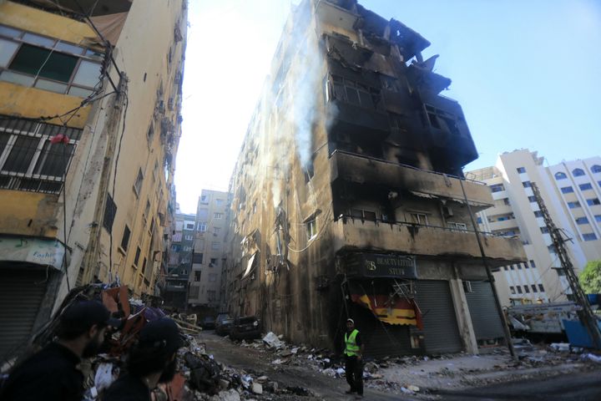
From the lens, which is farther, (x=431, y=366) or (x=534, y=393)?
(x=431, y=366)

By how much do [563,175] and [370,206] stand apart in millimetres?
67898

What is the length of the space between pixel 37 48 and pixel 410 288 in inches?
625

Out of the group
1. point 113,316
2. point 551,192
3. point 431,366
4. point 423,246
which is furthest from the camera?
point 551,192

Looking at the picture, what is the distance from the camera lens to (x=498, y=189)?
5728cm

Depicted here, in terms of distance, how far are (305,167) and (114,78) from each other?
10.0 m

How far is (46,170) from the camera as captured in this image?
7.02m

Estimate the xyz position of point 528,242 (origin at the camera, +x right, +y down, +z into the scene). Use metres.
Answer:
(41.48, 7.66, 50.94)

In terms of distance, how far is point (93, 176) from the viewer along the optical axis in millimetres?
7598

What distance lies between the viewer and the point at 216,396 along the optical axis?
5.40 metres

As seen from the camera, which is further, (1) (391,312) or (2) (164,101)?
(2) (164,101)

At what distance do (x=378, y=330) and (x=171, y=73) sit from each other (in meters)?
20.9

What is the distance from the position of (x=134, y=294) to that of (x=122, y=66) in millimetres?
11123

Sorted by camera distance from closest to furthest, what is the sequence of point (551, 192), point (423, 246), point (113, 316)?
point (113, 316) < point (423, 246) < point (551, 192)

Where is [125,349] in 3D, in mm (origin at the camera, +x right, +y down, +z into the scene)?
(-3272, 2788, 5246)

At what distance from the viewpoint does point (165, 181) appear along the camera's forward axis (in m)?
24.6

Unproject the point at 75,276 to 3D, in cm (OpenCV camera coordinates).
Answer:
(-566, 192, 705)

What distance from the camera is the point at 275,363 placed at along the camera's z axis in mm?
10891

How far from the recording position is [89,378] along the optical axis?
452 centimetres

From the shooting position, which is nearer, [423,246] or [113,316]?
[113,316]

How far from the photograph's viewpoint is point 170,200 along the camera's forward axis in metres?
32.0

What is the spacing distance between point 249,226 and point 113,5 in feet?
66.2

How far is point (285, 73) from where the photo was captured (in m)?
23.0
